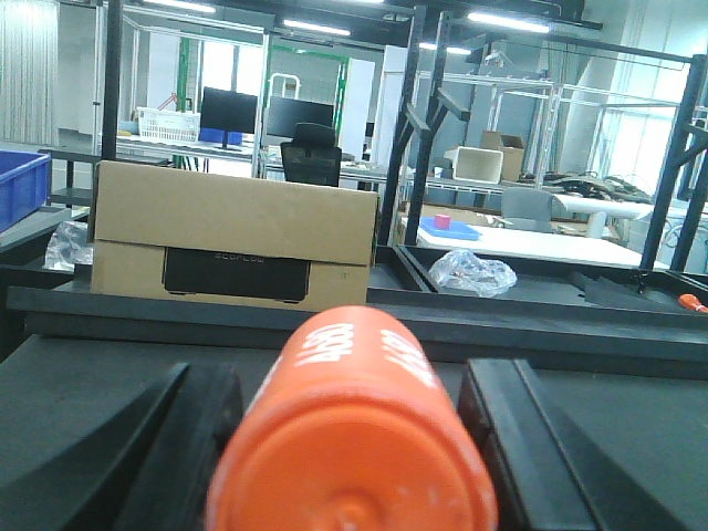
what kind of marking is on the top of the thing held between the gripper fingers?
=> white printed lettering
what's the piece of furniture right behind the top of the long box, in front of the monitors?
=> a black office chair
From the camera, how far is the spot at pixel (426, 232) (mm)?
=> 2102 mm
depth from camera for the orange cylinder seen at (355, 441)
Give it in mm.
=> 81 mm
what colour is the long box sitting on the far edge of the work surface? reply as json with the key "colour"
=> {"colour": "brown"}
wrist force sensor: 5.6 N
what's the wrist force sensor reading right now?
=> the wrist force sensor reads 5.6 N.
